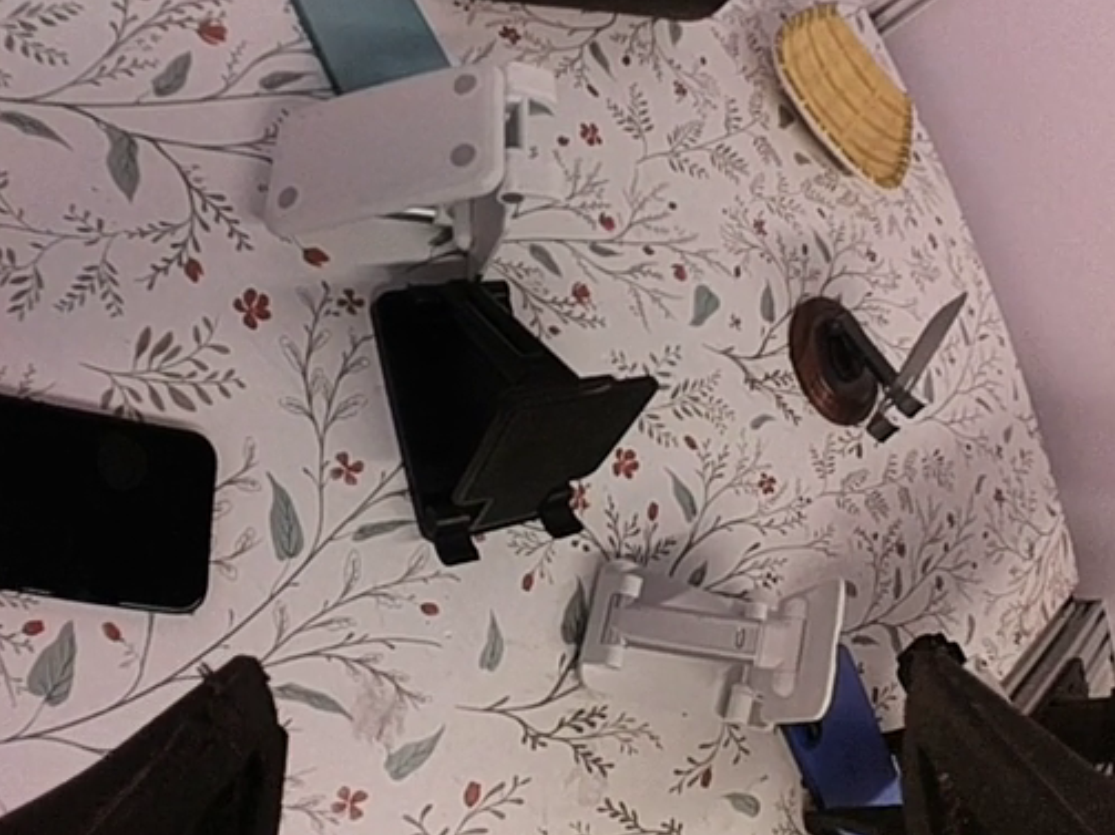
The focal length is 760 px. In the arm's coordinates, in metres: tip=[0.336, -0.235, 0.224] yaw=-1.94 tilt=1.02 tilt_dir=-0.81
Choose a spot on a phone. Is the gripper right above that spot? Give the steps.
Phone: pixel (16, 492)
Spot straight below the gripper: (272, 655)
Offset right in the image ≈ -0.108 m
Offset up in the image ≈ 0.044 m
Image right, in the arm's axes = (cos(yaw), sin(yaw)) = (cos(-1.94), sin(-1.94)) = (-0.361, -0.933)
Image up, in the arm's axes = (-sin(yaw), cos(yaw)) = (0.933, -0.361)
Move = offset right × image right + offset up × image up = -0.108 × (-0.361, -0.933) + 0.044 × (0.933, -0.361) = (0.080, 0.085) m
New position = tip + move = (0.336, -0.235) + (0.080, 0.085) = (0.416, -0.150) m
Length of the move = √(0.080² + 0.085²) = 0.117 m
Lined up (within 0.02 m)? 0.117 ≥ 0.02, so no
